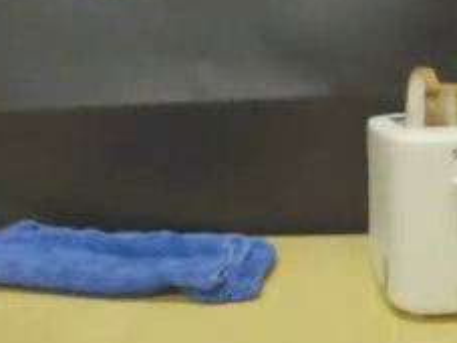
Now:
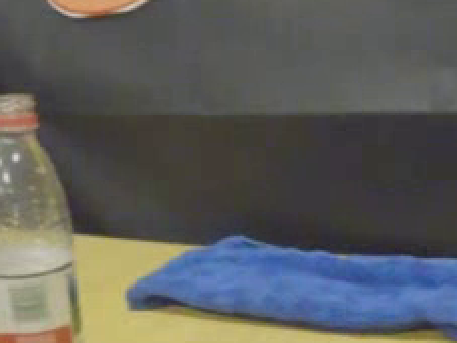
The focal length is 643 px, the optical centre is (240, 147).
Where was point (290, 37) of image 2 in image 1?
[70, 37]
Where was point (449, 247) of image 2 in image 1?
[212, 224]
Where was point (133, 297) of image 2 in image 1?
out of view
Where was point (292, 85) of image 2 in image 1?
[68, 82]
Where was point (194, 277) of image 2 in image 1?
out of view
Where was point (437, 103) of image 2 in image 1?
[193, 94]
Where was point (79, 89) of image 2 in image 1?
out of view
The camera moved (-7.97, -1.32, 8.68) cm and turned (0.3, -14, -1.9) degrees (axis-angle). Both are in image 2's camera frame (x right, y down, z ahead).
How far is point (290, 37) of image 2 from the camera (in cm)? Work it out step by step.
Match in image 1: (70, 37)
Lens distortion: too large to triangulate
Depth ≈ 76.6 cm
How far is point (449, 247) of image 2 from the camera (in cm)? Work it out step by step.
Match in image 1: (212, 224)
Lens distortion: too large to triangulate
Depth ≈ 67.7 cm
